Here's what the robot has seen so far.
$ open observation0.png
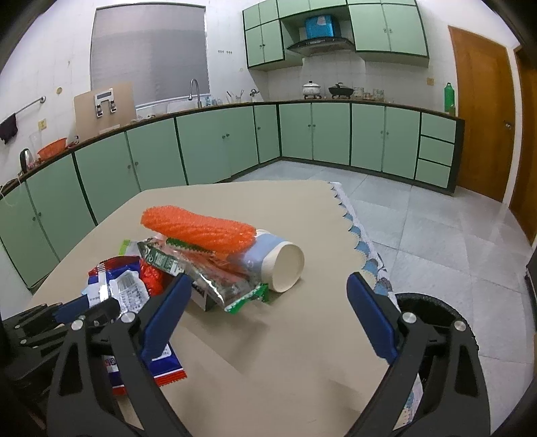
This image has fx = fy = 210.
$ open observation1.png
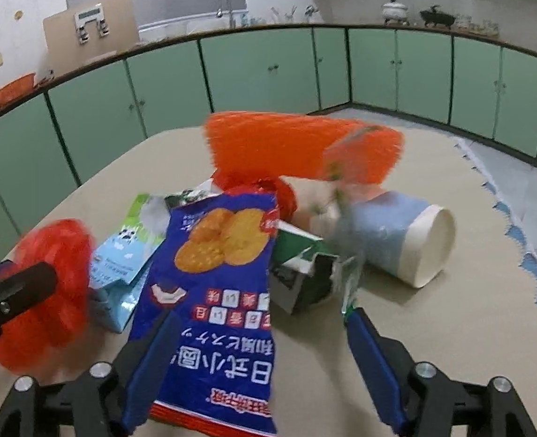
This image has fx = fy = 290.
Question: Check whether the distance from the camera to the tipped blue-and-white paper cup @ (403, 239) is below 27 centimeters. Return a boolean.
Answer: True

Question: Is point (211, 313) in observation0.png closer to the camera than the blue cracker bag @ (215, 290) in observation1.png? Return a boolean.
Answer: False

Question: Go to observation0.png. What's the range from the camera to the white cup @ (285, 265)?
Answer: 19.6 centimeters

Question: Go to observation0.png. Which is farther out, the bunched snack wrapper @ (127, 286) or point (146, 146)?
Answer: Point (146, 146)

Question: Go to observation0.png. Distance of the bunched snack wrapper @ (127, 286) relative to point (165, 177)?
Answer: 157.7 centimeters

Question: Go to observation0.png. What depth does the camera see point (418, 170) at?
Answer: 158.3 centimeters

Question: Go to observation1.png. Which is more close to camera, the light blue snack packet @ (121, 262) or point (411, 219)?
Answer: Point (411, 219)

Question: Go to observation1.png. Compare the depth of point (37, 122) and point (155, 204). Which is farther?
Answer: Point (37, 122)

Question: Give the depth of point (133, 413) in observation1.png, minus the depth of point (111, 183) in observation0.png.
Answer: -109.8 centimeters

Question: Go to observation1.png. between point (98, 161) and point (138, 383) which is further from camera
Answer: Point (98, 161)

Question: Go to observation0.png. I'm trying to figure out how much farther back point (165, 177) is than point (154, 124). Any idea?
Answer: 21.8 centimeters

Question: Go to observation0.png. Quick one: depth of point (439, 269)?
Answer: 77.0 centimeters

